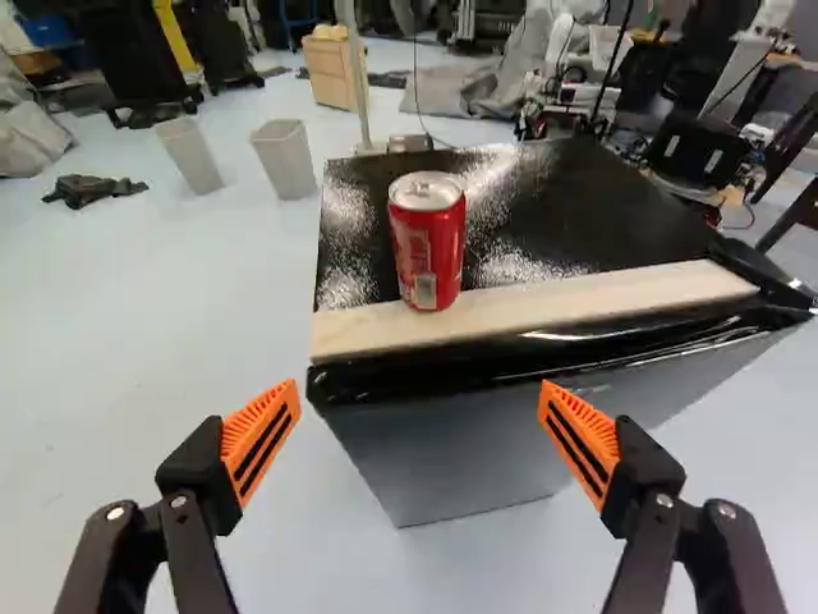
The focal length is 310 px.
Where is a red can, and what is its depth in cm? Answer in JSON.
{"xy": [427, 198], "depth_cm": 21.2}
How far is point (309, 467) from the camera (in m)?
0.941
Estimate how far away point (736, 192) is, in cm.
125.1
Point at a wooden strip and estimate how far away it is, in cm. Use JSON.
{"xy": [385, 326], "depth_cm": 27.2}
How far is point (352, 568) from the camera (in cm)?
78.3
